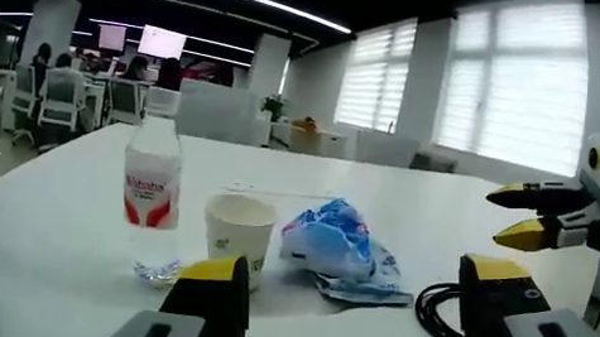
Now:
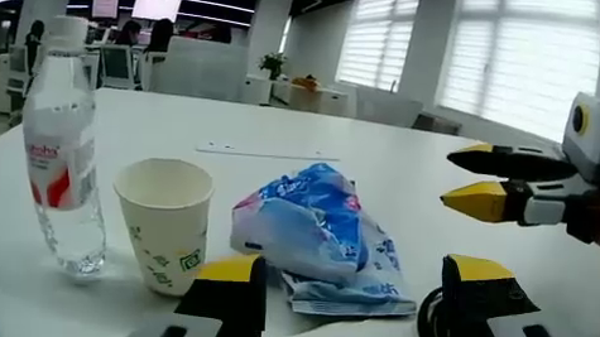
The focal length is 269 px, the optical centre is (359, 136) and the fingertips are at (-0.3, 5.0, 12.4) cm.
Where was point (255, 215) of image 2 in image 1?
[300, 233]
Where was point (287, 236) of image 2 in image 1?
[323, 248]
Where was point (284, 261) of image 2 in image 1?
[320, 265]
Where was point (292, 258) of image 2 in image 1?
[326, 263]
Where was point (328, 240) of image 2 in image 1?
[352, 250]
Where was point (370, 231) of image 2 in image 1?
[376, 250]
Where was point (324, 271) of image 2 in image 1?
[348, 272]
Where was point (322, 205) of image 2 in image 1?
[343, 229]
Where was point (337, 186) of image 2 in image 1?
[351, 217]
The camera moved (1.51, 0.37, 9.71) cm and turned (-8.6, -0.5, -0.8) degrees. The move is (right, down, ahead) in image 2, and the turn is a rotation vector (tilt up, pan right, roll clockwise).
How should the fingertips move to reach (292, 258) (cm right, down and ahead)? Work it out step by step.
In image 1: (326, 263)
Lens distortion: too large to triangulate
Depth ≈ 17.5 cm
Right of the camera ≈ -4.8 cm
Down from the camera ≈ 8.8 cm
From the fingertips = (right, down, depth) − fingertips = (-4.8, 8.8, 17.5) − (-0.3, 5.0, 12.4) = (-4.5, 3.8, 5.1) cm
Is that point where the fingertips would close? no
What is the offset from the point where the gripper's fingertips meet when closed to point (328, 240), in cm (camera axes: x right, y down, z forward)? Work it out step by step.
In image 1: (352, 250)
Lens distortion: too large to triangulate
Depth ≈ 18.0 cm
Right of the camera ≈ -2.1 cm
Down from the camera ≈ 7.4 cm
From the fingertips = (right, down, depth) − fingertips = (-2.1, 7.4, 18.0) − (-0.3, 5.0, 12.4) = (-1.8, 2.4, 5.6) cm
Is that point where the fingertips would close? no
